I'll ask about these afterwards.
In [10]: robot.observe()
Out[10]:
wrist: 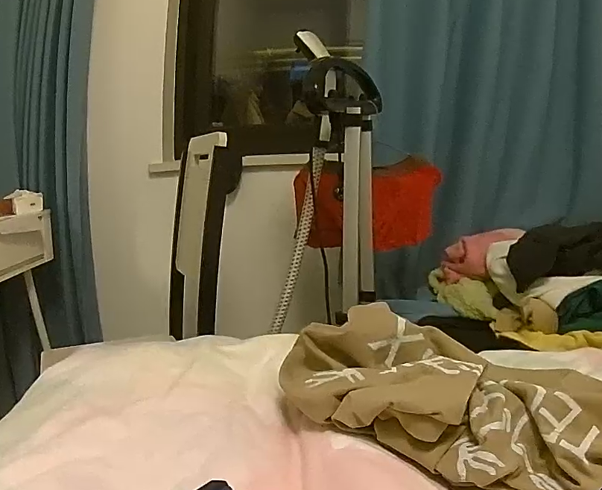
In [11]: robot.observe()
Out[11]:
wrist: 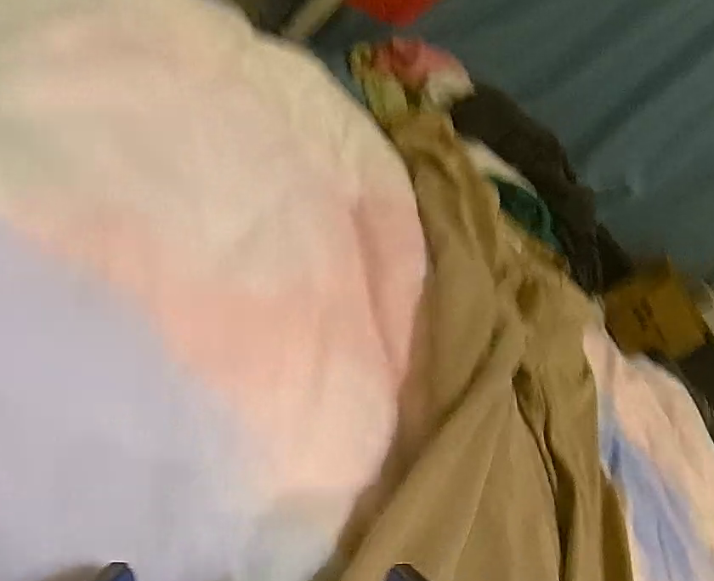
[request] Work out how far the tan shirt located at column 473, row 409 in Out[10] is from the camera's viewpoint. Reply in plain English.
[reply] About 1.3 ft from the camera.
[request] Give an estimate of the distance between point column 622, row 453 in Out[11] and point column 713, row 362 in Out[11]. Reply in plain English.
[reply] It comes to 4.5 ft.
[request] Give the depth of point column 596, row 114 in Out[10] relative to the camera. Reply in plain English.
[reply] Point column 596, row 114 in Out[10] sits about 4.8 ft away.
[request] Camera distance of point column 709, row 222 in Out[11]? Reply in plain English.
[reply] Approximately 6.5 ft.
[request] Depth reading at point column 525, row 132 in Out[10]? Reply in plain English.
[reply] 5.0 ft.
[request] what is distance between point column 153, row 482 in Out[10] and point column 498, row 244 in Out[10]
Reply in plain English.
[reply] Looks like 3.7 ft.
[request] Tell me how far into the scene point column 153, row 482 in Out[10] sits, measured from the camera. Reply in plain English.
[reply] Roughly 1.3 ft.
